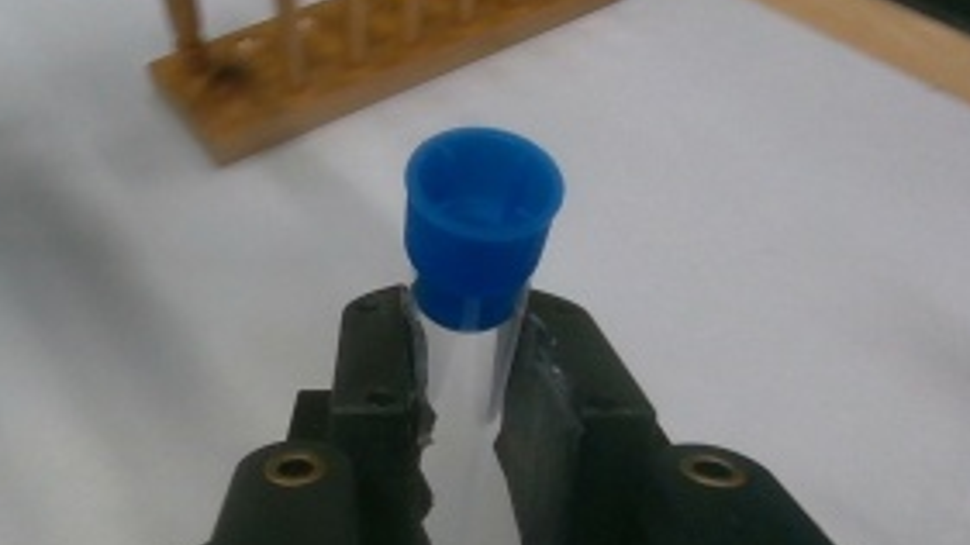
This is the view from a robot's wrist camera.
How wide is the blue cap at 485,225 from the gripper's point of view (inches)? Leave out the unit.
0.5
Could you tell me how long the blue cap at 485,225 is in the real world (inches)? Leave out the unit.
0.8
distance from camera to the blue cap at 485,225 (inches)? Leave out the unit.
2.8
